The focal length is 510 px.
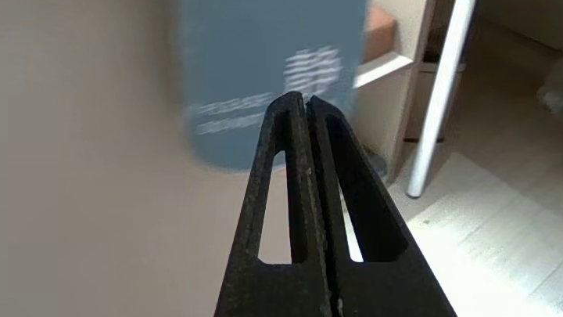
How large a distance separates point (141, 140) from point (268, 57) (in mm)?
99

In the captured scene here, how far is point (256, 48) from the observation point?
232mm

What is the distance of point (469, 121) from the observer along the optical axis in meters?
1.672

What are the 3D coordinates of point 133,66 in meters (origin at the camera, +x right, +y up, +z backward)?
(-0.078, 0.048, -0.261)

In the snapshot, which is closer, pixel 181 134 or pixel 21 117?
pixel 21 117

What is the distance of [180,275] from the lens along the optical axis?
1.252 ft

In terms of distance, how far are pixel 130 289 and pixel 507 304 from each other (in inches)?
42.55

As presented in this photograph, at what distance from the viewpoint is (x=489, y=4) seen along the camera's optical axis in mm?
2180

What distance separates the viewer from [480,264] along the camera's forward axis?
1288 mm

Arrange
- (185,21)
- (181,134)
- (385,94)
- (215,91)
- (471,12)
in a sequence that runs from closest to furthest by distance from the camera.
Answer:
1. (185,21)
2. (215,91)
3. (181,134)
4. (471,12)
5. (385,94)

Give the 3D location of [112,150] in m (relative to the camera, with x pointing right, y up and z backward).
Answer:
(-0.097, 0.005, -0.287)

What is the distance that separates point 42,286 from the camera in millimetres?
326

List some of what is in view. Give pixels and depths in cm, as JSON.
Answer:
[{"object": "sign", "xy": [270, 53], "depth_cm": 23.8}]

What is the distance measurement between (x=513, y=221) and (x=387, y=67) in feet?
1.891

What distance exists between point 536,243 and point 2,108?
1.372 metres

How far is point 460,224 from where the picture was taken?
1.377 m

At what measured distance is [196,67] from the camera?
0.730 ft

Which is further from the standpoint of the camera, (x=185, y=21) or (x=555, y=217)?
(x=555, y=217)
